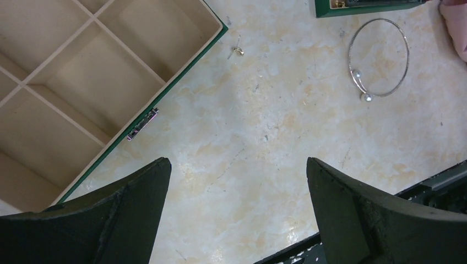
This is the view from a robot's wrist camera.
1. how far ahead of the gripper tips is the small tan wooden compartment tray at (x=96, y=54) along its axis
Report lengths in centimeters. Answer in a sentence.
Along the tool axis, the small tan wooden compartment tray at (x=96, y=54) sits beyond the tool tip by 12.5cm.
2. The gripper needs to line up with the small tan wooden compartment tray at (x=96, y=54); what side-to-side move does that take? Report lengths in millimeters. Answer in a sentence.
The TCP must translate sideways to align with the small tan wooden compartment tray at (x=96, y=54), by 138mm to the left.
